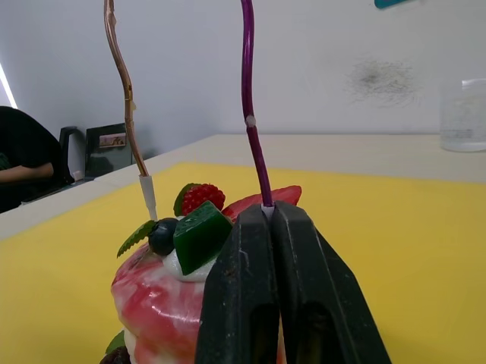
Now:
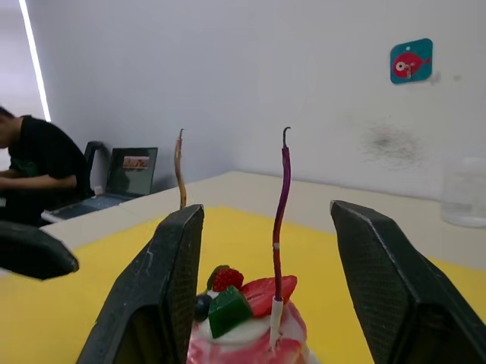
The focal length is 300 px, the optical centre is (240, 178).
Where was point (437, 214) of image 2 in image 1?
[437, 144]
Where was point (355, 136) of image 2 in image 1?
[341, 76]
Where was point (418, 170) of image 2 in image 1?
[411, 103]
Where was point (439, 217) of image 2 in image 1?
[439, 146]
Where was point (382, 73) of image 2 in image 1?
[365, 0]
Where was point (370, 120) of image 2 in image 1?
[356, 56]
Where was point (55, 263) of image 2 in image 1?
moved
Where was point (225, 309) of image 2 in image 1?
[198, 229]
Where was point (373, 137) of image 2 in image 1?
[361, 74]
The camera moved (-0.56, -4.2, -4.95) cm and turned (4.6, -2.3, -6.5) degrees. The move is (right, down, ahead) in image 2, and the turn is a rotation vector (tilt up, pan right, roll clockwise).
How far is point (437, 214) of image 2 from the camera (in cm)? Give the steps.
Same point in image 1: (437, 144)
Lens distortion: small
Without the rotation = (437, 144) rotated by (-4.6, 2.3, 6.5) degrees = (455, 191)
Disparity in y = 191 − 214 = -23 px
Pixels from centre = 191 − 178 = 13 px
Depth = (focal length × move down − pixels from centre × move ahead) ÷ disparity = (300 × (-4.2) − 13 × (-4.95)) ÷ (-23) = (-1260 − (-64.35)) ÷ (-23) = -1195.65 ÷ (-23) = 52.0 cm
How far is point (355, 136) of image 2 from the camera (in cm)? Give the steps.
Same point in image 1: (341, 76)
Lens distortion: small
Without the rotation = (341, 76) rotated by (-4.6, 2.3, 6.5) degrees = (362, 113)
Disparity in y = 113 − 136 = -23 px
Pixels from centre = 113 − 178 = -65 px
Depth = (focal length × move down − pixels from centre × move ahead) ÷ disparity = (300 × (-4.2) − (-65) × (-4.95)) ÷ (-23) = (-1260 − 321.75) ÷ (-23) = -1581.75 ÷ (-23) = 68.8 cm
